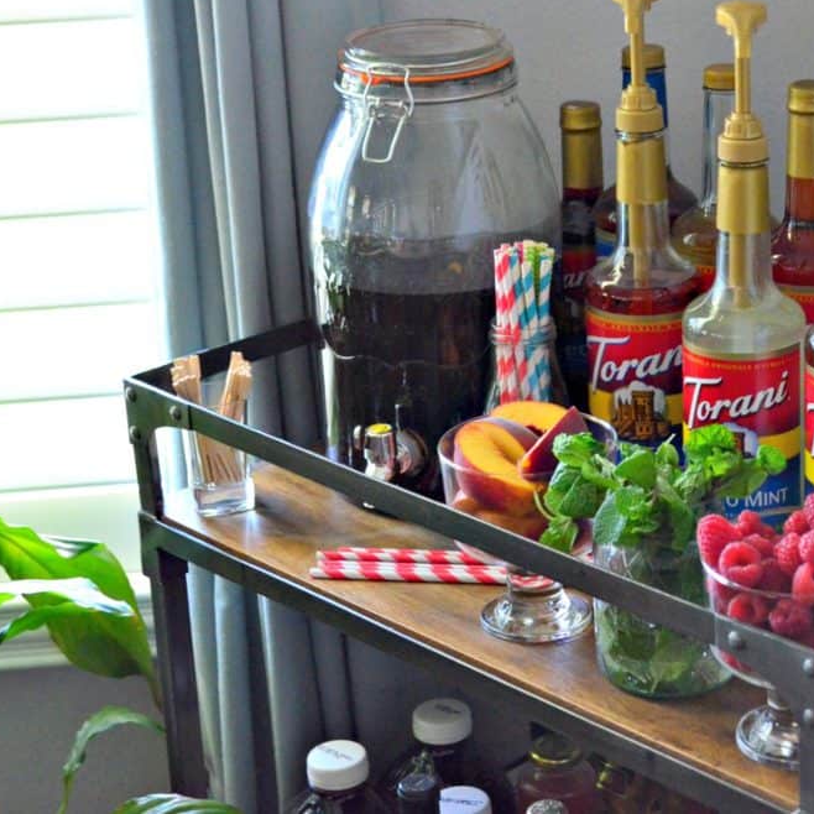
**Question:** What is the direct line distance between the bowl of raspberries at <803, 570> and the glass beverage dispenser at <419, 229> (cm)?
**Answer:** 46 centimeters

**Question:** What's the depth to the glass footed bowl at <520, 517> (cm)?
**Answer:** 167 centimeters

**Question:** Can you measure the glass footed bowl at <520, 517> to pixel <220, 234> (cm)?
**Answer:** 42 centimeters

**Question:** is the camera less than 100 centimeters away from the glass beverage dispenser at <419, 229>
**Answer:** no

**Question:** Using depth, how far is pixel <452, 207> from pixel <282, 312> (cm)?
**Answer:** 24 centimeters

